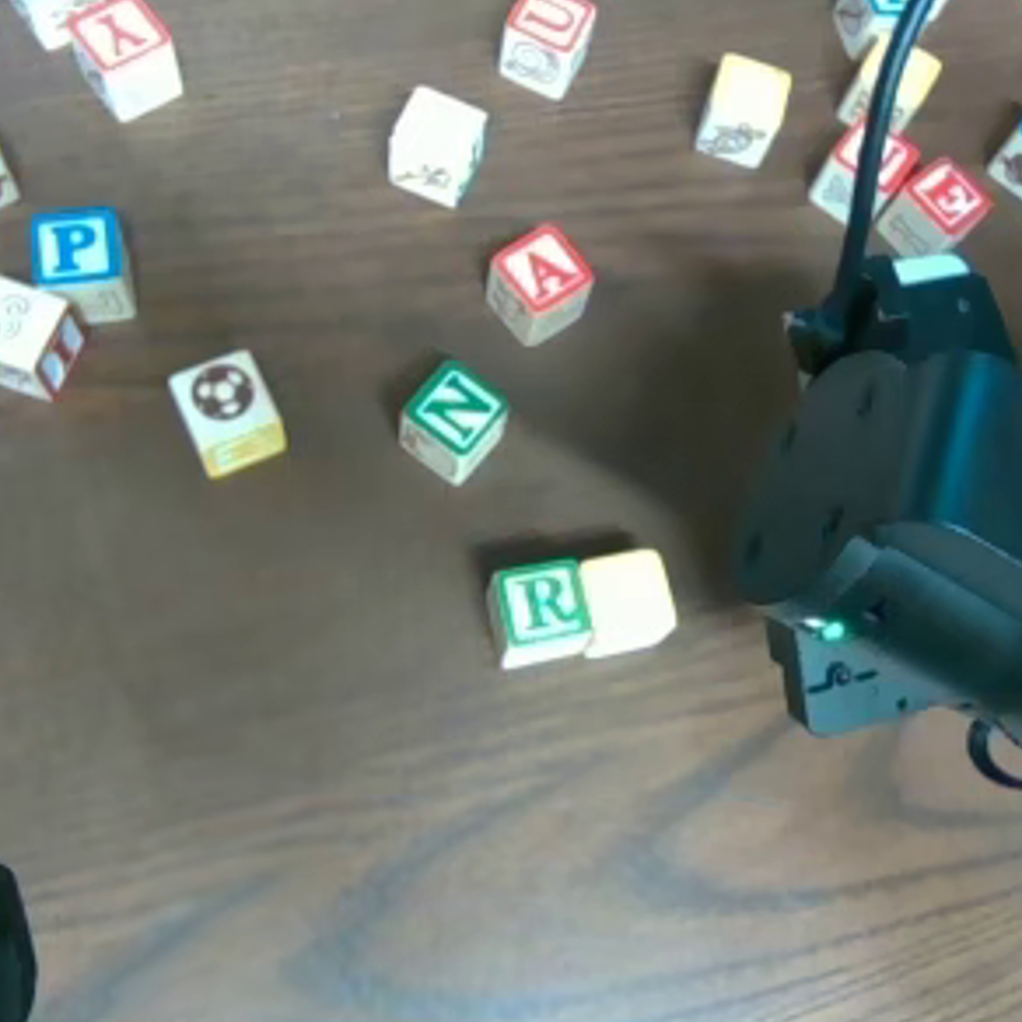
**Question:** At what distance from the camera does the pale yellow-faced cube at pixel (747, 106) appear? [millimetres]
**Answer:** 473 mm

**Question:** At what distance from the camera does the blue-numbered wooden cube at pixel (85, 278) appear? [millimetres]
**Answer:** 401 mm

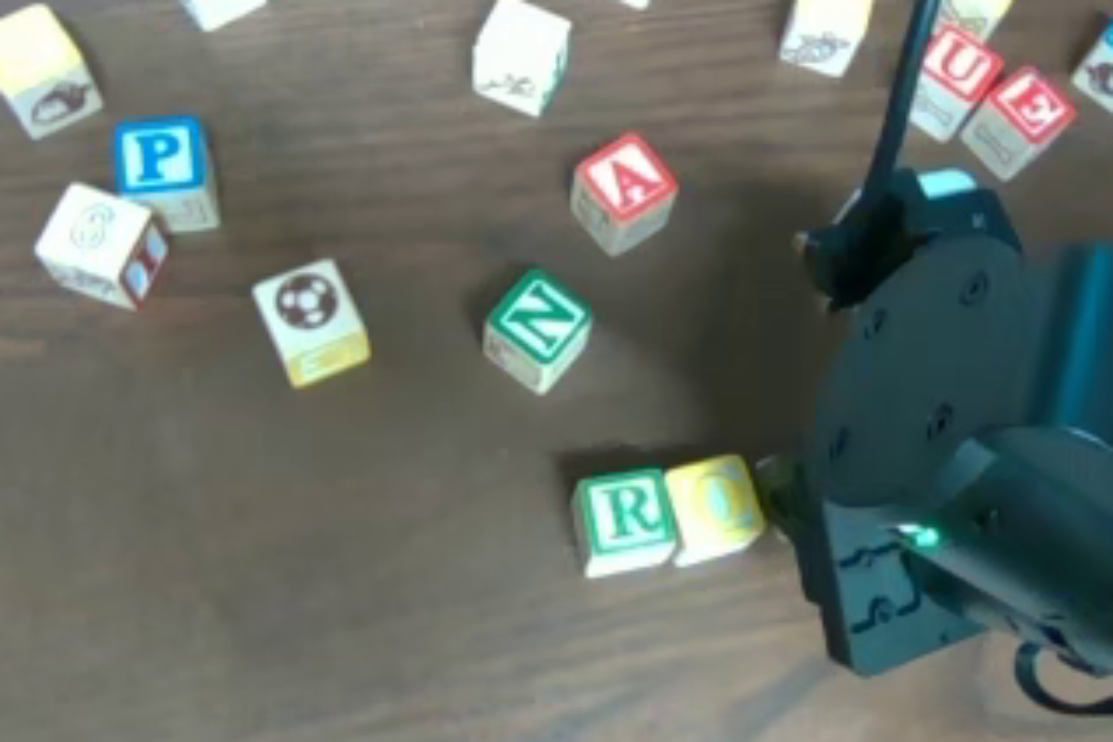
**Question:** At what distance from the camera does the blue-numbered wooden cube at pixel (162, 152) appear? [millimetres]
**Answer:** 404 mm

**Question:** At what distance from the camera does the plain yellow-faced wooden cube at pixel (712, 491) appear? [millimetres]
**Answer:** 402 mm

